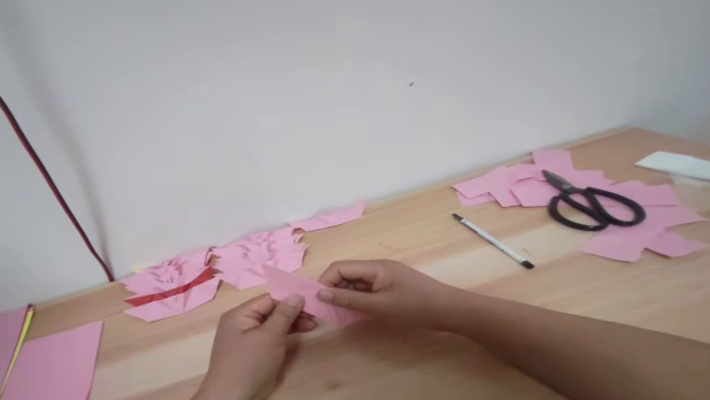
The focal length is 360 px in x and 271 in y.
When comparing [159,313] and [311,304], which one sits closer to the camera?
[311,304]

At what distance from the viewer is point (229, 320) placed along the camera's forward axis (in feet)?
0.931

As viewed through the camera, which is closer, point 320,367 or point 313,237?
point 320,367

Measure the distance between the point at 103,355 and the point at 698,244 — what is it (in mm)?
656

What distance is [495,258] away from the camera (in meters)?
0.432

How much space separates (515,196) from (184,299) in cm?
46.5

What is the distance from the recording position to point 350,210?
1.764 feet

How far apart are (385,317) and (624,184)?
0.404m

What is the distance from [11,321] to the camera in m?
0.415

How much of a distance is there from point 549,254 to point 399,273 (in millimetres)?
209

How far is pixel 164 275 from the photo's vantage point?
1.449ft

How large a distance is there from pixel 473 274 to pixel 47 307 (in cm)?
56.7

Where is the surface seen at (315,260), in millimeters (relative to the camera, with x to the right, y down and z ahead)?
(-51, 102, 451)

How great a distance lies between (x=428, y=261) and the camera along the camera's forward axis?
0.433m

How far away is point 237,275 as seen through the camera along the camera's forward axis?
43.6 cm

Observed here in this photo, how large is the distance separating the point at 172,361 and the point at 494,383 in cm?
31.2

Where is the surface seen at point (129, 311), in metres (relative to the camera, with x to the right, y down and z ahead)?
(-0.285, 0.186, 0.406)

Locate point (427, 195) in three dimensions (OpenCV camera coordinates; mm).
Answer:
(100, -5, 553)

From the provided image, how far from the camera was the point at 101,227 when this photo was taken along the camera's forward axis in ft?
1.372

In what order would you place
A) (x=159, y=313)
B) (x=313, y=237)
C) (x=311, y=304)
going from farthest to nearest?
(x=313, y=237) → (x=159, y=313) → (x=311, y=304)

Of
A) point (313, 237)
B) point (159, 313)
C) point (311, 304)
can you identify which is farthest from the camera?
point (313, 237)

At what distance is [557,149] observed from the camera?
627 mm
